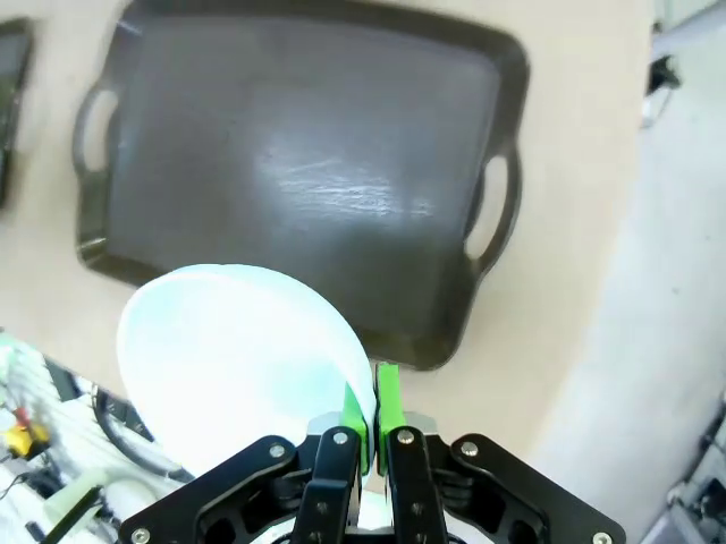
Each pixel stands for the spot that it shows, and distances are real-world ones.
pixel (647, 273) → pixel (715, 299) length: 35.5 centimeters.
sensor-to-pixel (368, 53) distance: 30.6 centimeters.
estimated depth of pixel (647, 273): 115.2 centimeters.
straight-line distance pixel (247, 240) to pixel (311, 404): 22.8 centimeters.
